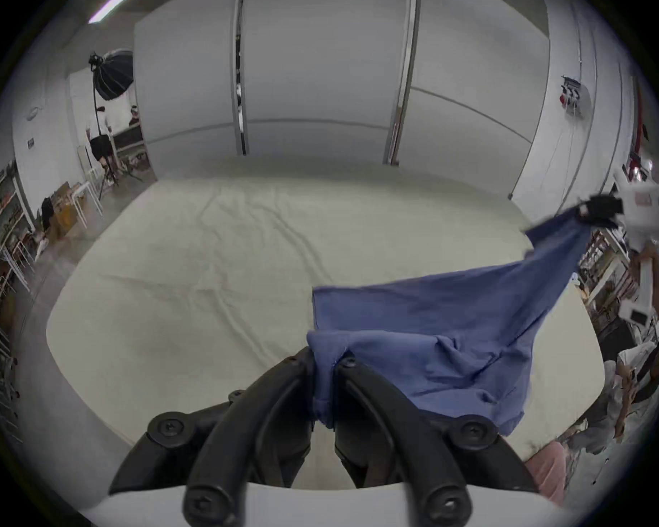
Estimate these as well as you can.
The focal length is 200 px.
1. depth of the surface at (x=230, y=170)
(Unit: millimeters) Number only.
775
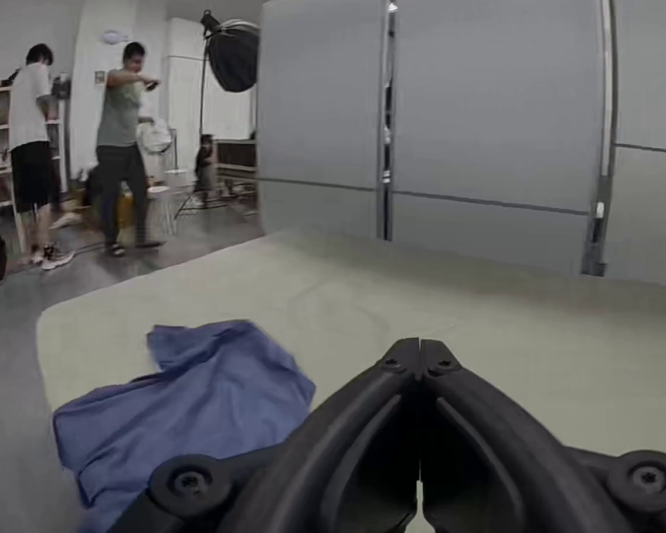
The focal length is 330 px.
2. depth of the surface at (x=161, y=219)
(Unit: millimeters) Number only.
3025
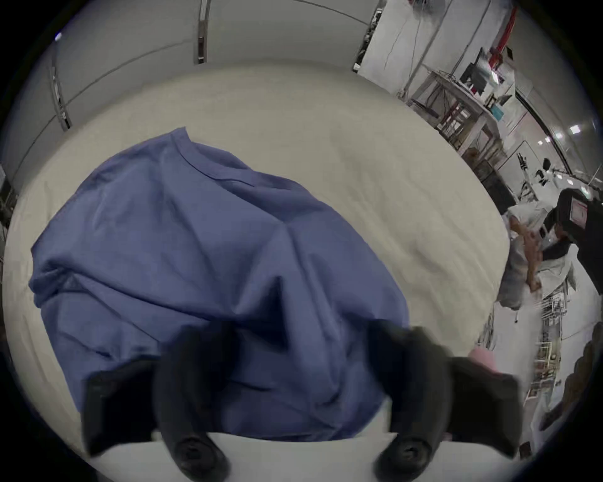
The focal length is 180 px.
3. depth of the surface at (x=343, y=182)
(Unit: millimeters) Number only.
195
